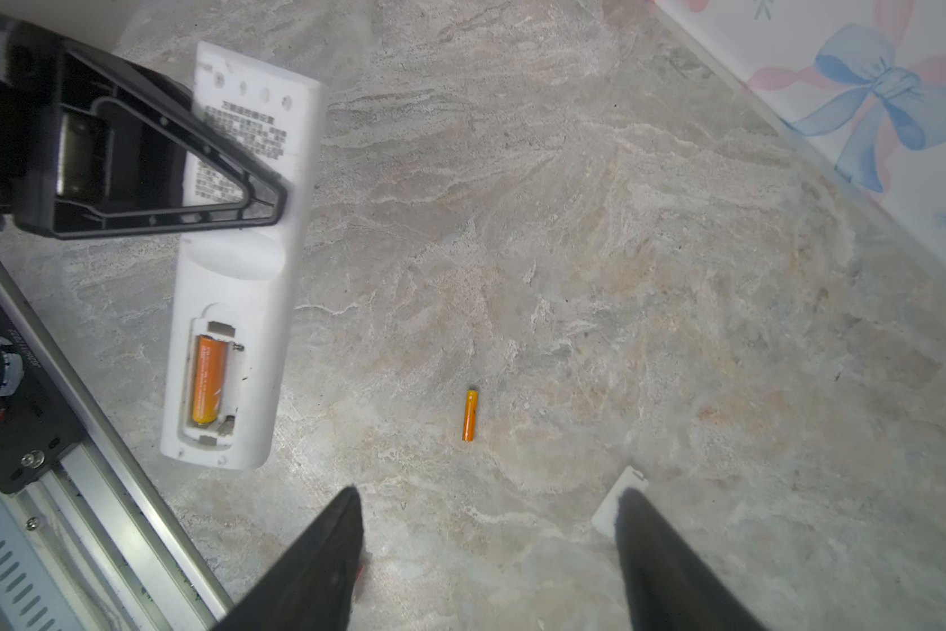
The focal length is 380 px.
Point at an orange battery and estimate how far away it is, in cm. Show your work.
Location: (212, 350)
Edge pixels: (203, 423), (213, 339)
Size in pixels = √((213 - 203)² + (423 - 339)²) = 85 px
Real size ≈ 4.2 cm
Depth = focal length × real size / size in pixels = 380 × 4.2 / 85 = 18.8 cm
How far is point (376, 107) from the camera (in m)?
0.42
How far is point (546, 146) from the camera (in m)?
0.42
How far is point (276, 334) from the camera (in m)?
0.18
